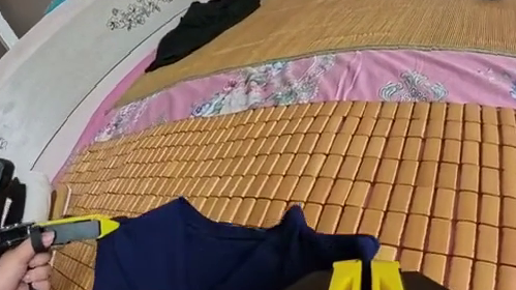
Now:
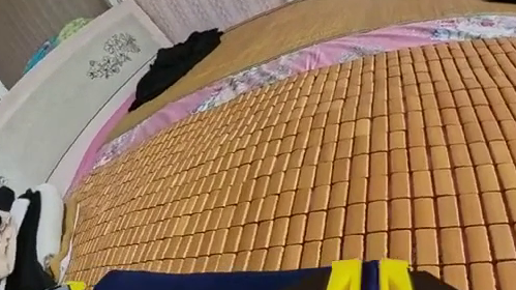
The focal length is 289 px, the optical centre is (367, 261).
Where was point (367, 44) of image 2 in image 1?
[425, 75]
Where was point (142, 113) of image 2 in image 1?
[155, 81]
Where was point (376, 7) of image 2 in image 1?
[447, 12]
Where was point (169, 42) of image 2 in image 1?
out of view
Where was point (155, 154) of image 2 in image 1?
[146, 163]
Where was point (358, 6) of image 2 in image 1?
[424, 3]
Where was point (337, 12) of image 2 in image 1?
[397, 5]
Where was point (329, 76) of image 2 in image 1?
[364, 117]
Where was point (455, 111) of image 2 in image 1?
out of view
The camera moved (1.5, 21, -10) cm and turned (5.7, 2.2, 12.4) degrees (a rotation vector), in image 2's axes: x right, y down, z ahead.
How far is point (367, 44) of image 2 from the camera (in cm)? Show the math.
Match in image 1: (425, 75)
Lens distortion: too large to triangulate
Estimated depth ≈ 54.0 cm
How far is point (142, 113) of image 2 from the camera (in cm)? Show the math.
Match in image 1: (155, 81)
Lens distortion: too large to triangulate
Estimated depth ≈ 86.9 cm
